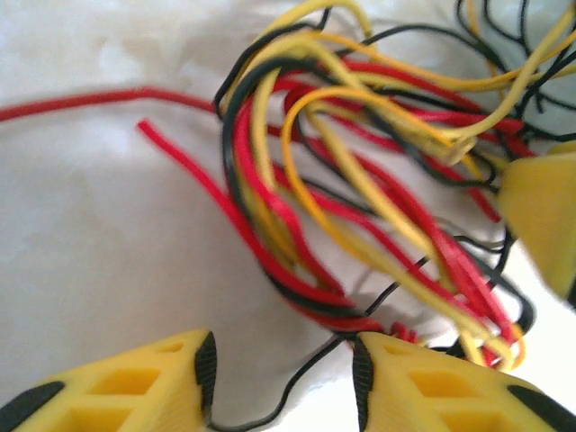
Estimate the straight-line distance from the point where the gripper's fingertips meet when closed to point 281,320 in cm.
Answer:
1.4

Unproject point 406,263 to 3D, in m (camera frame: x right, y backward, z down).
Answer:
(0.037, -0.106, 0.013)

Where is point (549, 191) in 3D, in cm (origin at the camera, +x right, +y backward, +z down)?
(6.6, -8.6, -0.7)

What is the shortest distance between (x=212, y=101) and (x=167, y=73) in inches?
0.58

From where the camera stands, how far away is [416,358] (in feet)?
0.24

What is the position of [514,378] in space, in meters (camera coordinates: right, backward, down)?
(0.045, -0.067, 0.031)

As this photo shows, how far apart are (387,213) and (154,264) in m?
0.07

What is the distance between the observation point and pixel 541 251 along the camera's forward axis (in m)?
0.09

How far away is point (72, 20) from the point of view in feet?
0.31

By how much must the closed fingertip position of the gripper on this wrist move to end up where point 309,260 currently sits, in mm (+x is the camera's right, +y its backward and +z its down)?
(7, -2, -23)

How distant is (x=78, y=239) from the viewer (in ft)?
0.30

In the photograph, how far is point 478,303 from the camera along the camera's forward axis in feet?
0.32

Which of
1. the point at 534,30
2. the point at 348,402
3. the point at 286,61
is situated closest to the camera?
the point at 286,61

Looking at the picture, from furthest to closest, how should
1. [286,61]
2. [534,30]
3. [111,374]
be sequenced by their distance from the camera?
[534,30]
[286,61]
[111,374]

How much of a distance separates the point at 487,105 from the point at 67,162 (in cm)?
14.6

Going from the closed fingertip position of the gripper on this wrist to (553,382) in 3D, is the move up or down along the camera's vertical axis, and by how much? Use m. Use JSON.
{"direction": "down", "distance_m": 0.030}

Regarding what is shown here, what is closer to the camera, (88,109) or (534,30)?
(88,109)

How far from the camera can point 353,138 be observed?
0.12 meters

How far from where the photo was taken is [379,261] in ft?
0.34

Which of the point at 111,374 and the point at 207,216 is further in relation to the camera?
the point at 207,216

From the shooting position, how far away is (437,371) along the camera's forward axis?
0.07 metres

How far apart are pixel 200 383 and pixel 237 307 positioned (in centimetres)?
2.7

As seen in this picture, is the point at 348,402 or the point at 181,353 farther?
the point at 348,402

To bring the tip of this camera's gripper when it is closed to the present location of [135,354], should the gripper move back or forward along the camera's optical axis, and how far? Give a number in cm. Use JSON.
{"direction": "back", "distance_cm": 1.7}

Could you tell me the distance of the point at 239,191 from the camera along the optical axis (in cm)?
8.9

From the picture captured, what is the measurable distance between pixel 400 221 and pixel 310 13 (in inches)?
2.93

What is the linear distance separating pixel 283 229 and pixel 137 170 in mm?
44
